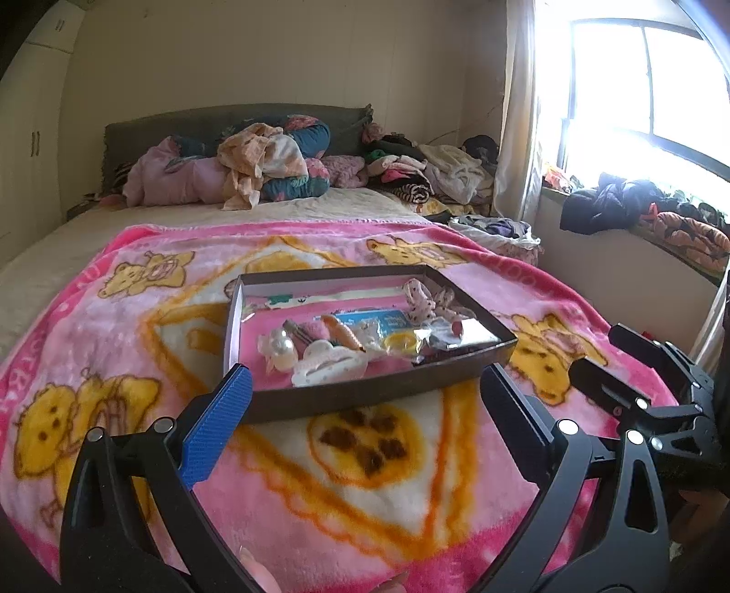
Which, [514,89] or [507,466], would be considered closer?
[507,466]

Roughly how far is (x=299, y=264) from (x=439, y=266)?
10.99 inches

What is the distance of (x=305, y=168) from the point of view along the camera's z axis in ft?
3.762

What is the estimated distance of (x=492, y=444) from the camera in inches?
8.07

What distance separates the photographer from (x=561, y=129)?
176.0 centimetres

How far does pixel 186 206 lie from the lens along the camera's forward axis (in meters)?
1.034

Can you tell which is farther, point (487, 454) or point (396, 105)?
point (396, 105)

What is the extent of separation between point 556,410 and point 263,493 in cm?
29.1

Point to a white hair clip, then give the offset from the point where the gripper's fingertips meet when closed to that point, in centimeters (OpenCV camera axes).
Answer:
(326, 365), offset (-3.3, 3.3, 11.3)

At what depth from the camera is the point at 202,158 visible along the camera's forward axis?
1063 mm

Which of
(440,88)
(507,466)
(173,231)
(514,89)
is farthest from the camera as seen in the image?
(440,88)

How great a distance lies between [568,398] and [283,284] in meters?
0.409

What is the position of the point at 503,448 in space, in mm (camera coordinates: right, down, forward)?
(125, 141, 200)

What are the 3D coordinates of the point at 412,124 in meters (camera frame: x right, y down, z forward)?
(0.425, -1.461, 2.150)

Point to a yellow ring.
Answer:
(402, 341)

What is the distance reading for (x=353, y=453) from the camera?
19.2cm

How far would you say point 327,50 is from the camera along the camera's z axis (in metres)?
1.653

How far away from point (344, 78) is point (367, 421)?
2.442 meters

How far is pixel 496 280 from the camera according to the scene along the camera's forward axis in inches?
20.91
